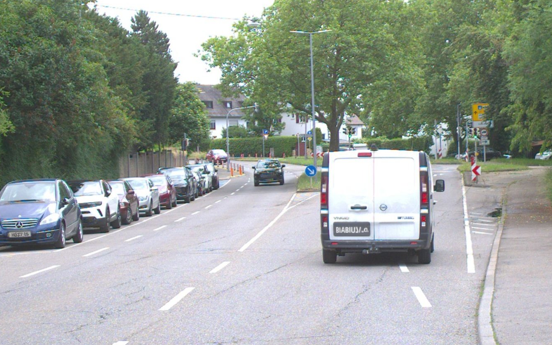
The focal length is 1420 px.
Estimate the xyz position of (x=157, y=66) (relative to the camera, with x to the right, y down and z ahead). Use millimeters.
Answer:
(-6394, -5653, 76707)

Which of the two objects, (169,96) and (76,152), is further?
(169,96)

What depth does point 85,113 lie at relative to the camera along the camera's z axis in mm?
45427

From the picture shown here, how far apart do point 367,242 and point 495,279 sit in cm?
324

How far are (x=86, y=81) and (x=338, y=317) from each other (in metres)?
31.4

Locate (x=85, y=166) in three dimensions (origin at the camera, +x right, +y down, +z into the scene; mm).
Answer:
(-7228, -218, 54155)

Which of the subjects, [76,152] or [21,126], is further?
[76,152]

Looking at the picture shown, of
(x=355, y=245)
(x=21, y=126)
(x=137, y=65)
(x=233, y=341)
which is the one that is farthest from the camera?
(x=137, y=65)

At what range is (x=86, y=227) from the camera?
3397 cm

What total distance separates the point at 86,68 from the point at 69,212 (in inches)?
547

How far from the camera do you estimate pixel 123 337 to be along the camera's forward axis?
1272cm

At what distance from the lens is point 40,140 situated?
43.3 m

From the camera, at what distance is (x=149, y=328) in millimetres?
13536

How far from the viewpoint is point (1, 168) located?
41358 millimetres

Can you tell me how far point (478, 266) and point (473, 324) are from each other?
9.12m

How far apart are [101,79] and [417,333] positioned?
33.6 metres

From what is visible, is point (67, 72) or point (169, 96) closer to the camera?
point (67, 72)

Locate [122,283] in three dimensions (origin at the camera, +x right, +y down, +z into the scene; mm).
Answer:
(-2098, 1505, 19428)

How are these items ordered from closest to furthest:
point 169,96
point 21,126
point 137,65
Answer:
point 21,126
point 137,65
point 169,96

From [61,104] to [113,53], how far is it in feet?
39.2

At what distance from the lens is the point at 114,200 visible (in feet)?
131

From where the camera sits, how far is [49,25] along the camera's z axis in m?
44.1

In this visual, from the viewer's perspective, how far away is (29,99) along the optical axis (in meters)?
42.5
